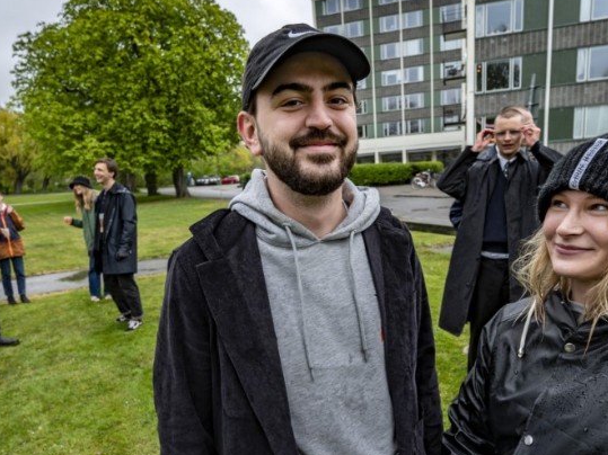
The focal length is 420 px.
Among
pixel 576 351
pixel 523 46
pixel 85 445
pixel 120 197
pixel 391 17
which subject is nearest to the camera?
pixel 576 351

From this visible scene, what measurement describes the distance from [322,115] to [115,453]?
3325 mm

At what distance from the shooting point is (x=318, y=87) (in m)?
1.43

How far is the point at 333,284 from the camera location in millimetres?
1477

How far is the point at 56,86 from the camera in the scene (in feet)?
82.8

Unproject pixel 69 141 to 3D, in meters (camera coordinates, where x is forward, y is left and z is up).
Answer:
(24.62, 13.25, 4.86)

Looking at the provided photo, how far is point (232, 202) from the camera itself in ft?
5.01

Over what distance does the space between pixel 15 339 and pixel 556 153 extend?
669cm

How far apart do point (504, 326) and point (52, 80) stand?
96.0ft

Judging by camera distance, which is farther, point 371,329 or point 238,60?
point 238,60

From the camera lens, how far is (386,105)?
45.8 meters

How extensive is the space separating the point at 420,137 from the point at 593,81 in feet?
72.5

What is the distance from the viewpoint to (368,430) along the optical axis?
1.44 meters

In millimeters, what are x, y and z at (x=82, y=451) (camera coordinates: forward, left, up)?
(3432, 1780, -1814)

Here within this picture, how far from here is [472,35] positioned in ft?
80.5

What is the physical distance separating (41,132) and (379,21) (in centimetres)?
3461

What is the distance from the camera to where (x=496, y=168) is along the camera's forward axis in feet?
11.5

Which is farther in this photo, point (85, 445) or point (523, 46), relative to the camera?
point (523, 46)

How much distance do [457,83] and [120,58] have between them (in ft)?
89.1

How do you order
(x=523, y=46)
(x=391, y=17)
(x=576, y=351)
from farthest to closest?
(x=391, y=17) > (x=523, y=46) > (x=576, y=351)

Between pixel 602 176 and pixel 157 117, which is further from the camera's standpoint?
pixel 157 117

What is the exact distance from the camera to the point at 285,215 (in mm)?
1484

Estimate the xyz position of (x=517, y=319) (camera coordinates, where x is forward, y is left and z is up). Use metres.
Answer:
(1.56, -0.80, -0.35)
